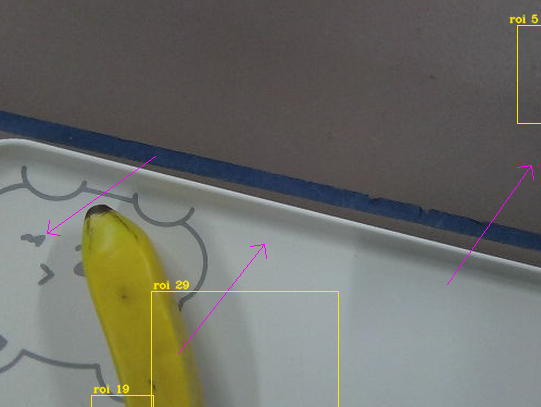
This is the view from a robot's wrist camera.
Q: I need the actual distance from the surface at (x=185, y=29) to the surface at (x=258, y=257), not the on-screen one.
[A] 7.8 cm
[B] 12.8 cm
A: B
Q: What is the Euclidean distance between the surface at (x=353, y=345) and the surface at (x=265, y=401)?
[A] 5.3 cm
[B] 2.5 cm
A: A
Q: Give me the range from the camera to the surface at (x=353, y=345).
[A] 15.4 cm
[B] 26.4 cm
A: B
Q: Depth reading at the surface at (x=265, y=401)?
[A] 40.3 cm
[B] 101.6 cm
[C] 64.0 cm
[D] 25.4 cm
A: D
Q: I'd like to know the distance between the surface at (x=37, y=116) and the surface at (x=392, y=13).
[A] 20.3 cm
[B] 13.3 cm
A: A
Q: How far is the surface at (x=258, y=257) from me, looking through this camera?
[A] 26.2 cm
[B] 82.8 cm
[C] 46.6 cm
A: A
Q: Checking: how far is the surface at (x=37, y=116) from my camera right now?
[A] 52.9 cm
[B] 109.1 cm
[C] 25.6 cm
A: C
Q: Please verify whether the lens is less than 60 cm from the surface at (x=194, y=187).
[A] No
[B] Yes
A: B
